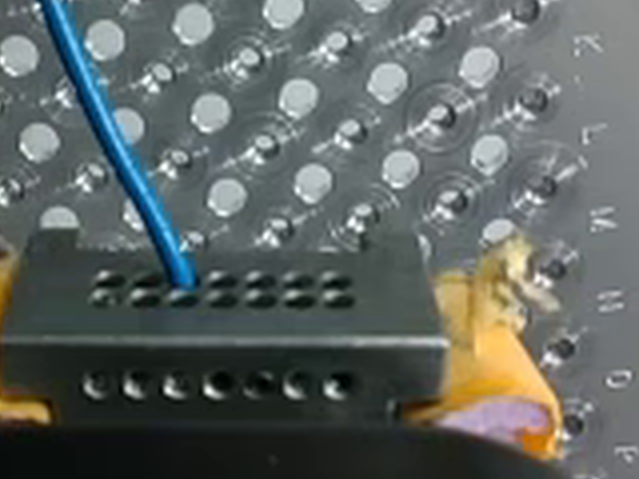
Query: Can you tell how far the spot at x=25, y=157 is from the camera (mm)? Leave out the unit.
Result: 282
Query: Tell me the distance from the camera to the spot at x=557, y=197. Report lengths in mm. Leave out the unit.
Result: 305
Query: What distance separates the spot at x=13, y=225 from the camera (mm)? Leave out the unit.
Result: 285
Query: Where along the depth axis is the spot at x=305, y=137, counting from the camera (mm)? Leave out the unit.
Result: 300
